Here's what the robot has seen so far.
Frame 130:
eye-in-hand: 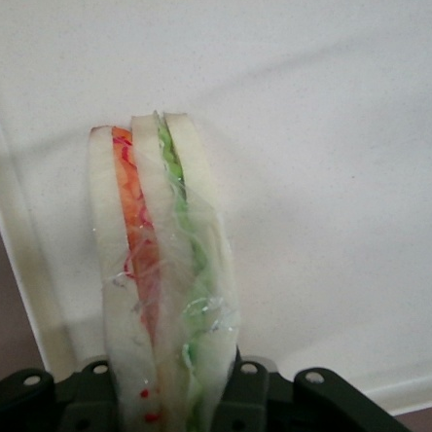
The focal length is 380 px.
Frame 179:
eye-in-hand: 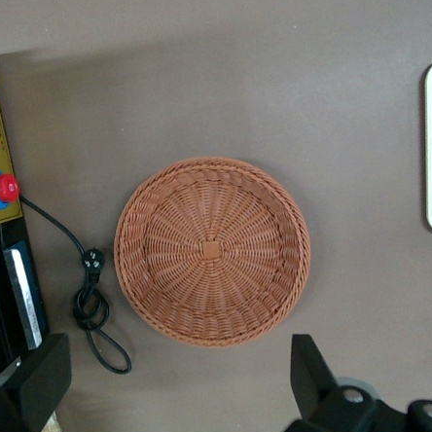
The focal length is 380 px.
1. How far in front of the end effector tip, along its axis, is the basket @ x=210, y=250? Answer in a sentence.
The approach-axis offset between the TCP and the basket @ x=210, y=250 is 16.9 inches.
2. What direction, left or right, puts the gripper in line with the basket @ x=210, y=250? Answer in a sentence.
To grasp the basket @ x=210, y=250, the jaws have to slide right.
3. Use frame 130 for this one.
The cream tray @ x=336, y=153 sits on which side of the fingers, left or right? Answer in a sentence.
The cream tray @ x=336, y=153 lies to the gripper's right.
